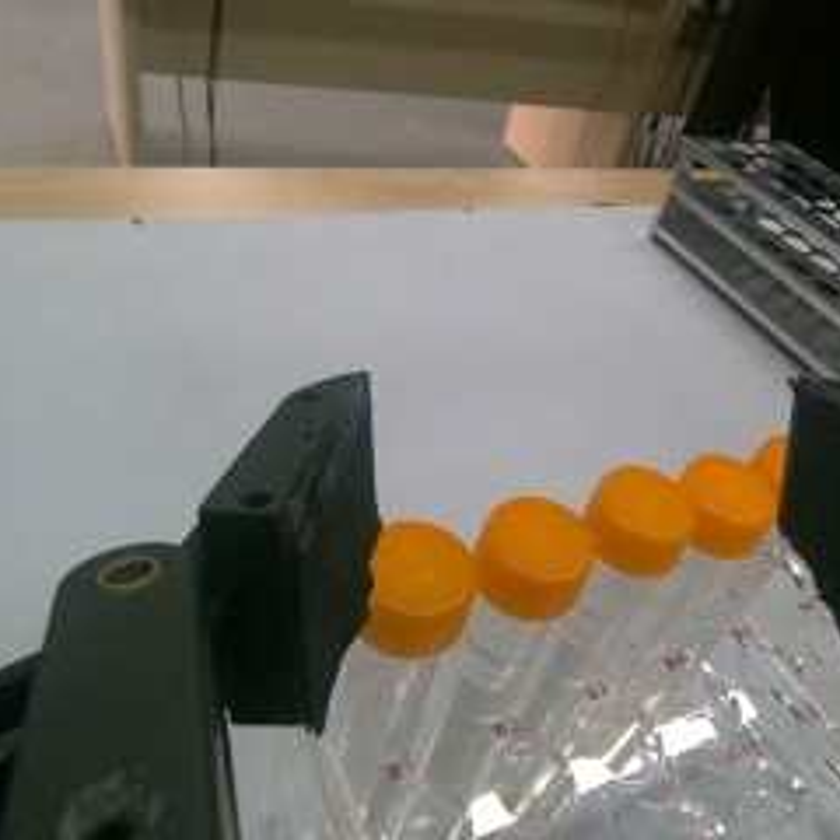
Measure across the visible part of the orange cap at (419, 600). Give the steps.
True size ≈ 2.1 cm
Opposite edges: (412, 655), (429, 526)
Size in pixels = √((429 − 412)² + (655 − 526)²) = 130 px
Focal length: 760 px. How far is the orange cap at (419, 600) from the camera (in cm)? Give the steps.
Distance = focal length × true size ÷ size in pixels = 760 × 2.1 ÷ 130 = 12.3 cm
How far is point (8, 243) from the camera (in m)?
0.359
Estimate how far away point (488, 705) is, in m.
0.164
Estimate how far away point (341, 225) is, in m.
0.447
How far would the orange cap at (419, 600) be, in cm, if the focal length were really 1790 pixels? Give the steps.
Distance = focal length × true size ÷ size in pixels = 1790 × 2.1 ÷ 130 = 28.9 cm
